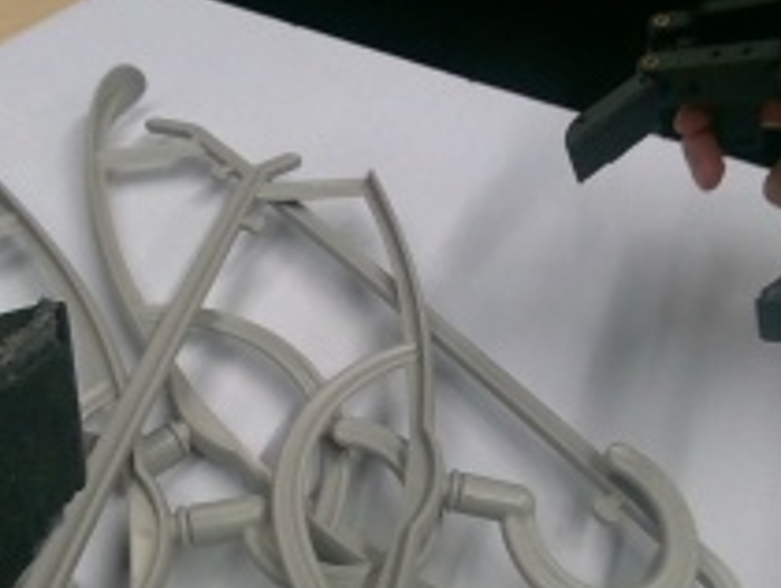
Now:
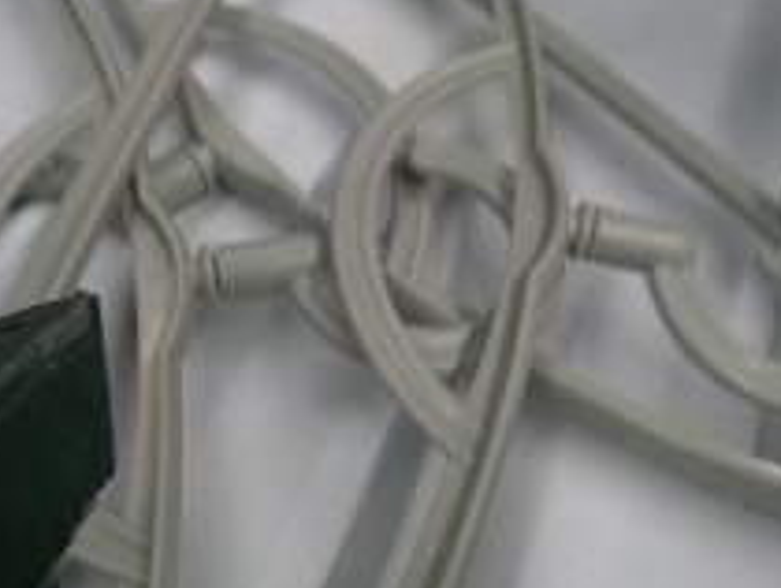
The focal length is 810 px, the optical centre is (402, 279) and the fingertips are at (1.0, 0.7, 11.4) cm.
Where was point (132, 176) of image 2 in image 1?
[131, 451]
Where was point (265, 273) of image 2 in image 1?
[224, 526]
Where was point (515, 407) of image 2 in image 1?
out of view
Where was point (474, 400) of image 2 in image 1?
out of view
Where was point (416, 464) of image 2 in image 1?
out of view
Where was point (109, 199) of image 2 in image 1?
[116, 470]
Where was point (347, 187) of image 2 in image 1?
[287, 453]
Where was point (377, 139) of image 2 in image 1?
[312, 416]
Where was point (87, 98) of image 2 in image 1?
[99, 390]
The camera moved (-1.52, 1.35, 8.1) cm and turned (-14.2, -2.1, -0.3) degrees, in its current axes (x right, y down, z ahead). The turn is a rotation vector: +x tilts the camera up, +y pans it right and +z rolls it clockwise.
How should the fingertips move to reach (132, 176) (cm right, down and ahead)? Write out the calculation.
In image 1: (131, 451)
Lens distortion: small
Corrected for the turn = (131, 451) rotated by (14.2, 2.1, 0.3) degrees = (169, 246)
Parallax in y = 246 - 176 = 70 px
Pixels from centre = 246 - 279 = -33 px
Depth = (focal length * move down - pixels from centre * move ahead) / parallax = (810 * 1.35 - (-33) * 8.1) / 70 = (1093.5 - (-267.3)) / 70 = 1360.8 / 70 = 19.4 cm
Right of the camera = (x - centre x) * depth / focal length = (132 - 402) * 19.4 / 810 = -6.5 cm
Down from the camera = (y - centre y) * depth / focal length = (176 - 279) * 19.4 / 810 = -2.5 cm
Offset = (right, down, depth) - fingertips = (-6.5, -2.5, 19.4) - (1.0, 0.7, 11.4) = (-7.5, -3.2, 8.0) cm
Between the fingers? no
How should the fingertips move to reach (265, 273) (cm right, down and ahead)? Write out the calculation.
In image 1: (224, 526)
Lens distortion: small
Corrected for the turn = (224, 526) rotated by (14.2, 2.1, 0.3) degrees = (261, 316)
Parallax in y = 316 - 273 = 43 px
Pixels from centre = 316 - 279 = 37 px
Depth = (focal length * move down - pixels from centre * move ahead) / parallax = (810 * 1.35 - 37 * 8.1) / 43 = (1093.5 - 299.7) / 43 = 793.8 / 43 = 18.5 cm
Right of the camera = (x - centre x) * depth / focal length = (265 - 402) * 18.5 / 810 = -3.1 cm
Down from the camera = (y - centre y) * depth / focal length = (273 - 279) * 18.5 / 810 = -0.1 cm
Offset = (right, down, depth) - fingertips = (-3.1, -0.1, 18.5) - (1.0, 0.7, 11.4) = (-4.1, -0.8, 7.1) cm
Between the fingers? no
